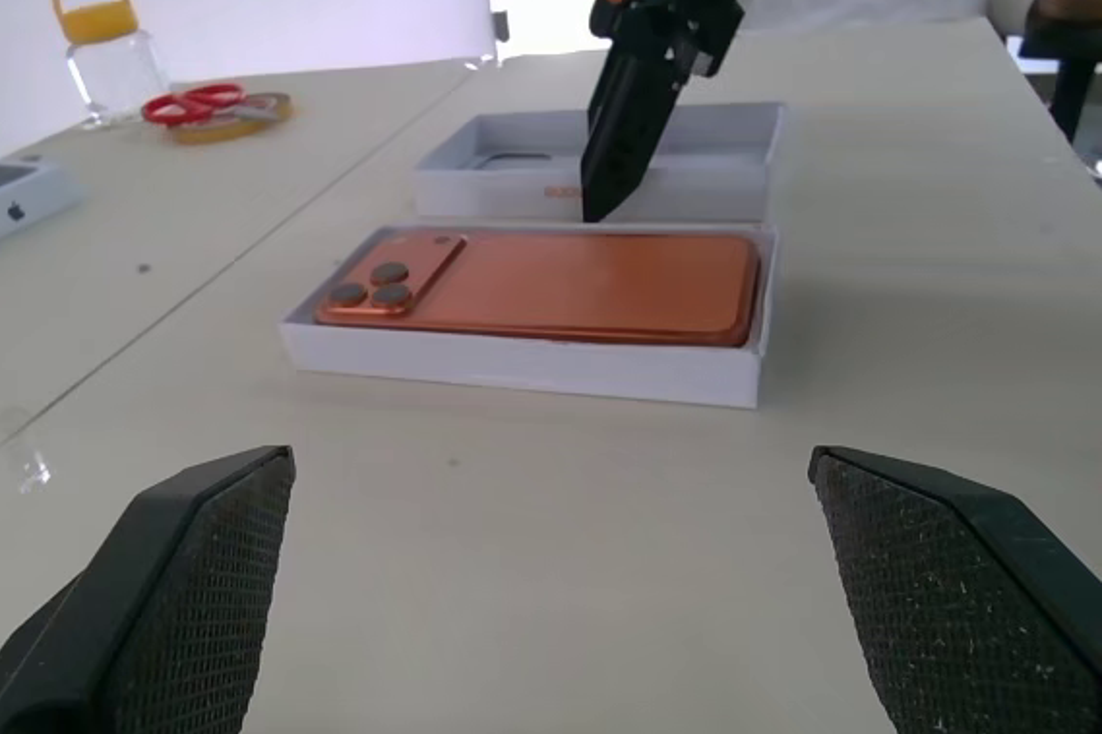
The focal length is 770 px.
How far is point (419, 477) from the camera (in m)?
0.237
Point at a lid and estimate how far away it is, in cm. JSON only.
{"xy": [105, 22], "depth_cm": 67.5}
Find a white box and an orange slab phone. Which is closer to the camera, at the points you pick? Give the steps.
White box: pixel (523, 177), depth ≈ 37.6 cm
Orange slab phone: pixel (682, 289), depth ≈ 26.4 cm
Compare the depths: 26.4 < 37.6
Answer: orange slab phone
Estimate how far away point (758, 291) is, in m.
0.263
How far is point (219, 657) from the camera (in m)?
0.076
